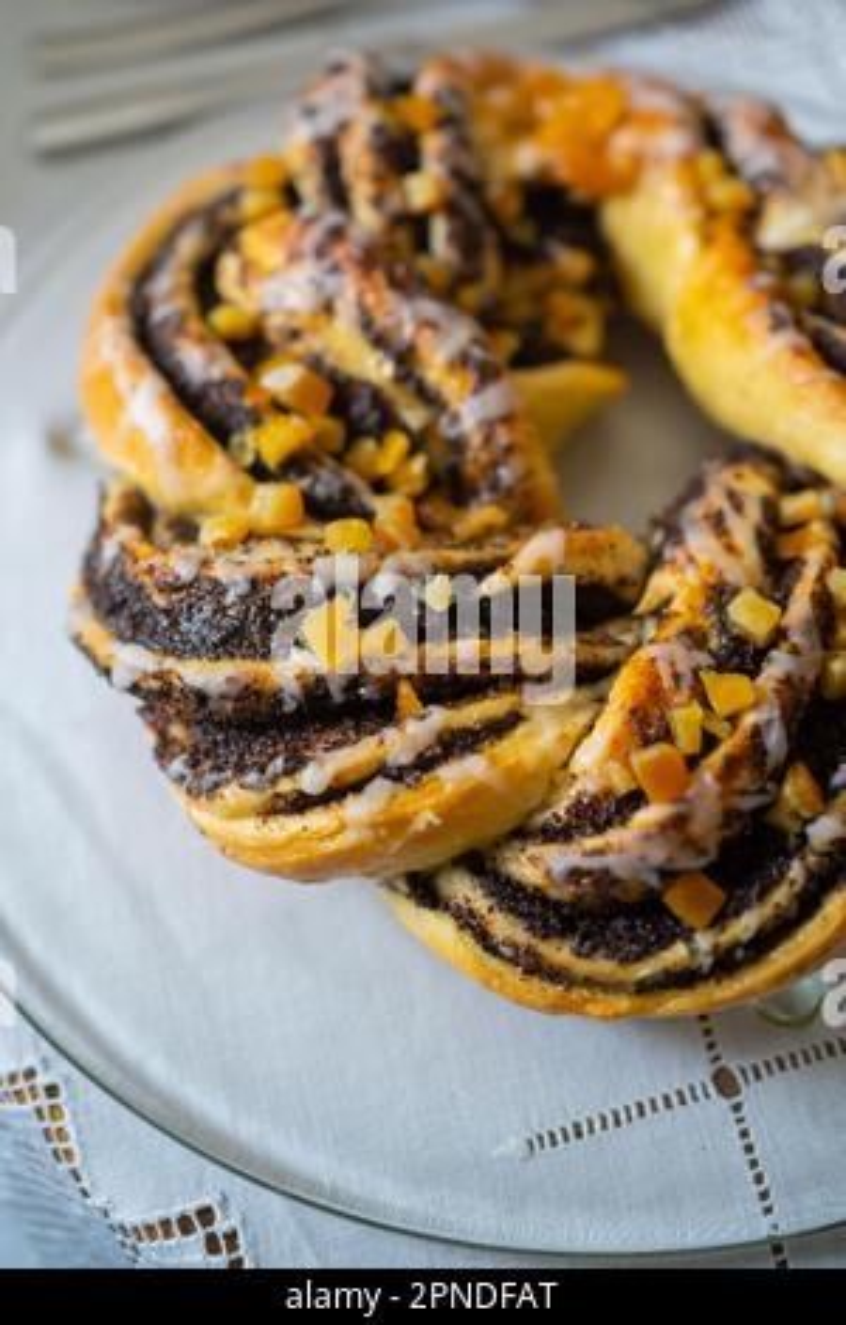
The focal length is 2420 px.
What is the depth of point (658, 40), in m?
0.677
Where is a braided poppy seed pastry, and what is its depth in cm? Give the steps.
Location: (322, 460)
Endpoints: (334, 71), (339, 872)
Span in pixels = √((339 − 334)² + (872 − 71)²) = 801 px
Actual span ≈ 17.0 cm
Depth = focal length × actual span / span in pixels = 2420 × 17.0 / 801 = 51.4 cm
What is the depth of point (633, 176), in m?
0.576
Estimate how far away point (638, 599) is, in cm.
50.7
